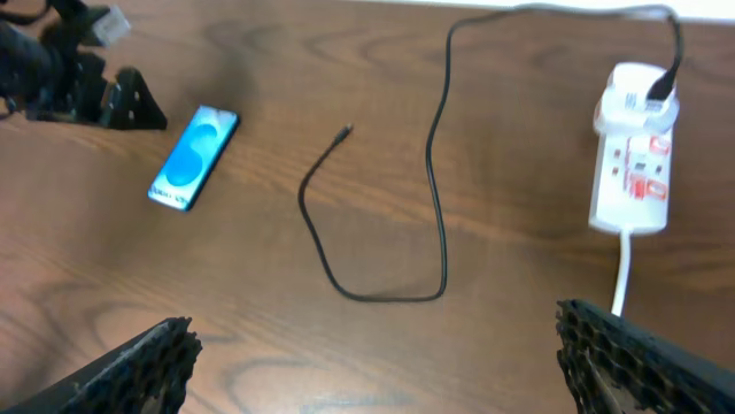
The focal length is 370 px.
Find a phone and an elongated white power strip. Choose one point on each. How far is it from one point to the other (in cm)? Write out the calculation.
Phone: pixel (179, 179), depth ≈ 50.7 cm
Elongated white power strip: pixel (634, 120), depth ≈ 37.7 cm
Difference in the image plane ≈ 53.0 cm
Depth difference = 50.7 - 37.7 = 13.0 cm
Distance = √(difference in the image plane² + depth difference²) = √(53.0² + 13.0²) = 54.6 cm
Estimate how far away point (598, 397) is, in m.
0.082
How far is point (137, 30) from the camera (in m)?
0.666
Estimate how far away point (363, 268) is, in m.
0.424
